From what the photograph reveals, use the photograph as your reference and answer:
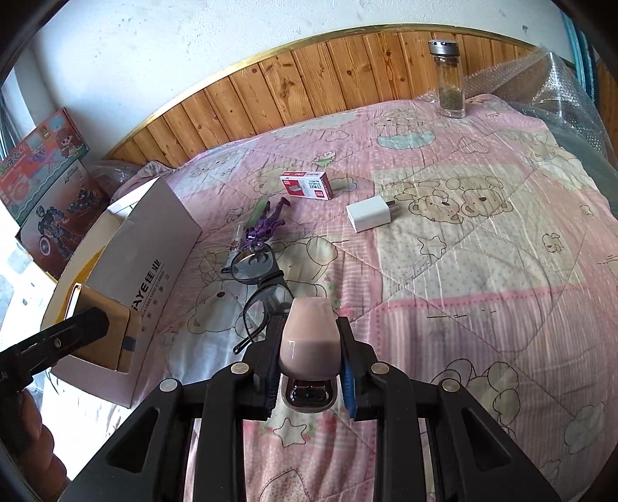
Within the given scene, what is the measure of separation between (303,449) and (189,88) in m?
0.826

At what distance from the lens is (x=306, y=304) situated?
11.3 centimetres

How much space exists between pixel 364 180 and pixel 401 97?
0.405 meters

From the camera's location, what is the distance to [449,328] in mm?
161

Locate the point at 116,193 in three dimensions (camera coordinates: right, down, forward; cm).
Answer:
(-74.8, -26.7, 67.0)

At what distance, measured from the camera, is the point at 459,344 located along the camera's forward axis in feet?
0.491

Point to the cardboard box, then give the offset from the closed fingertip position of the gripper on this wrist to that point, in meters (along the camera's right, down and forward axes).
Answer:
(155, 247), offset (-0.211, -0.057, 0.147)

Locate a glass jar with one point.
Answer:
[447,80]

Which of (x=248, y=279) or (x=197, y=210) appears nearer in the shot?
(x=248, y=279)

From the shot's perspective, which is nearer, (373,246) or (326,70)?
(373,246)

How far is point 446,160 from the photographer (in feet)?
0.951

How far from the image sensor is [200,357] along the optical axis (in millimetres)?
216

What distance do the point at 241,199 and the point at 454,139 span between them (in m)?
0.392

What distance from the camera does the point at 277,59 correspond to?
0.436 metres

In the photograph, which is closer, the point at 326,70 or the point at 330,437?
the point at 330,437

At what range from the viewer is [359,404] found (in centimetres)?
6.6

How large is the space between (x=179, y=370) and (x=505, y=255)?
1.180 ft

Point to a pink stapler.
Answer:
[309, 335]

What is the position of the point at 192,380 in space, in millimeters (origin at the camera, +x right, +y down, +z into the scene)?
(-119, 121, 201)

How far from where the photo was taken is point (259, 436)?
0.152m
